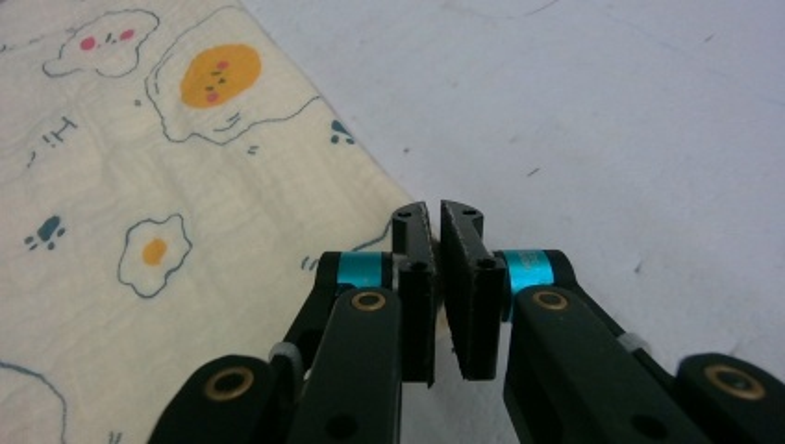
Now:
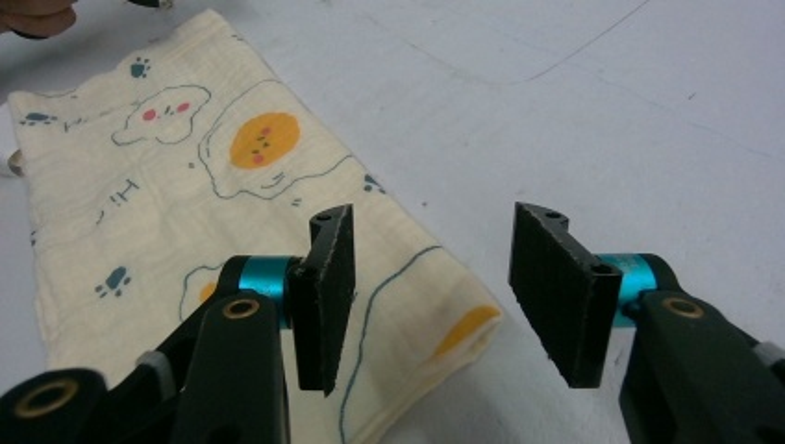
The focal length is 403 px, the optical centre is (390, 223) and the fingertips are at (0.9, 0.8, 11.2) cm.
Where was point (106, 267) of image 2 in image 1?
[38, 216]
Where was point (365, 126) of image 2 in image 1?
[342, 62]
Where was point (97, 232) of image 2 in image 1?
[27, 176]
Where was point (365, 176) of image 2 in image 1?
[333, 123]
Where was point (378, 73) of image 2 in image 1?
[357, 1]
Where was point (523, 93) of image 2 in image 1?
[521, 29]
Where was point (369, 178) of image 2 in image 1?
[338, 125]
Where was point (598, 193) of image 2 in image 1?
[599, 143]
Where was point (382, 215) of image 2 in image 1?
[350, 173]
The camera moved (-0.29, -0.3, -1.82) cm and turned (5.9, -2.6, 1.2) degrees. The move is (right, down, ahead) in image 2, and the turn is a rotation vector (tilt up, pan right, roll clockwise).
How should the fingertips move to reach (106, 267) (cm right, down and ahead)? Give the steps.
In image 1: (38, 216)
Lens distortion: small
Corrected for the turn = (38, 216) rotated by (-5.9, 2.6, -1.2) degrees = (68, 264)
Shift in x = 68 − 106 = -38 px
Pixels from centre = 68 − 390 = -322 px
Depth = (focal length × move right − pixels from centre × move ahead) ÷ shift = (403 × (-0.29) − (-322) × (-1.82)) ÷ (-38) = (-116.87 − 586.04) ÷ (-38) = -702.91 ÷ (-38) = 18.5 cm
Right of the camera ≈ -13.2 cm
Down from the camera ≈ 2.1 cm
Offset = (right, down, depth) − fingertips = (-13.2, 2.1, 18.5) − (0.9, 0.8, 11.2) = (-14.1, 1.3, 7.3) cm
Between the fingers? no
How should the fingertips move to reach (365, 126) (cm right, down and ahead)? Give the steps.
In image 1: (342, 62)
Lens distortion: small
Corrected for the turn = (342, 62) rotated by (-5.9, 2.6, -1.2) degrees = (359, 110)
Shift in y = 110 − 126 = -16 px
Pixels from centre = 110 − 223 = -113 px
Depth = (focal length × move down − pixels from centre × move ahead) ÷ shift = (403 × (-0.3) − (-113) × (-1.82)) ÷ (-16) = (-120.9 − 205.66) ÷ (-16) = -326.56 ÷ (-16) = 20.4 cm
Right of the camera = (x − centre x) × depth ÷ focal length = (365 − 390) × 20.4 ÷ 403 = -1.3 cm
Down from the camera = (y − centre y) × depth ÷ focal length = (126 − 223) × 20.4 ÷ 403 = -4.9 cm
Offset = (right, down, depth) − fingertips = (-1.3, -4.9, 20.4) − (0.9, 0.8, 11.2) = (-2.2, -5.7, 9.2) cm
Between the fingers? no
